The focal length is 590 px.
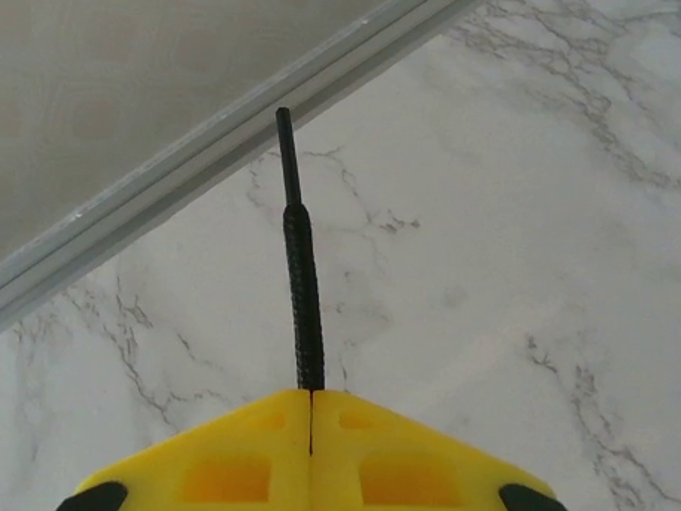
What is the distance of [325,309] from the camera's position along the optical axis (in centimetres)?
24.1

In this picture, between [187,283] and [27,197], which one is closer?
[187,283]

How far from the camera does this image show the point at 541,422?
0.210m

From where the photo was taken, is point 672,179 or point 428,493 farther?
point 672,179

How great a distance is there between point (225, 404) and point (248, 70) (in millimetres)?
186

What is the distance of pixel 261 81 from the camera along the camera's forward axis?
32.4 cm

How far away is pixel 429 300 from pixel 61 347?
16.3cm

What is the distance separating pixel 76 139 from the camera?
295mm

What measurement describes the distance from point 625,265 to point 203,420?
17.4cm

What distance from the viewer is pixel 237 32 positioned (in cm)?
30.8

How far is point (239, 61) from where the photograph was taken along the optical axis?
12.53 inches

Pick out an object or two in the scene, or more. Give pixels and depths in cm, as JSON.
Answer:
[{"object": "metal frame rail", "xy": [189, 160], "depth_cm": 29.4}]

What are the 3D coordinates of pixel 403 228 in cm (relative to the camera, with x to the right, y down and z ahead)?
(2.6, -1.1, 25.0)

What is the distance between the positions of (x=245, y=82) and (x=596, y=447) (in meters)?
0.246

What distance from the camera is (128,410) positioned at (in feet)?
0.779

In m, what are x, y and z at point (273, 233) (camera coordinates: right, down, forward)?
(-0.030, -0.010, 0.260)

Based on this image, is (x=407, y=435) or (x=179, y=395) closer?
(x=407, y=435)

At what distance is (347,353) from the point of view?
232 millimetres
